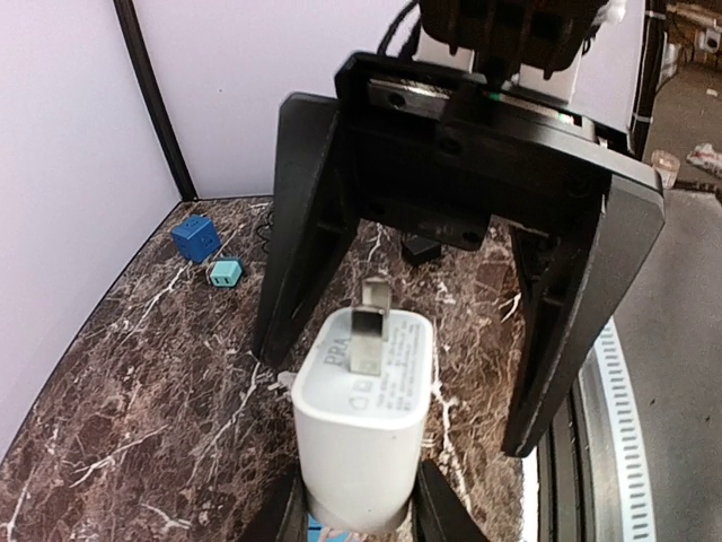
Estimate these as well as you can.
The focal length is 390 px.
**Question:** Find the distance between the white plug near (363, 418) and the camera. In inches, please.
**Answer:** 2.6 inches

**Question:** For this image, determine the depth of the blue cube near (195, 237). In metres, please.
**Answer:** 0.625 metres

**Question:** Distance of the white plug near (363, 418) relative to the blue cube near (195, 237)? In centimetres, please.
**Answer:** 62.6 centimetres

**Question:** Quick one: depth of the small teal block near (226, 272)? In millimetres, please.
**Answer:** 584 millimetres

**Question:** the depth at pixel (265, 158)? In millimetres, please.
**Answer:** 824 millimetres

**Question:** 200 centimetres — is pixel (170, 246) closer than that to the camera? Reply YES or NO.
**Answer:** YES

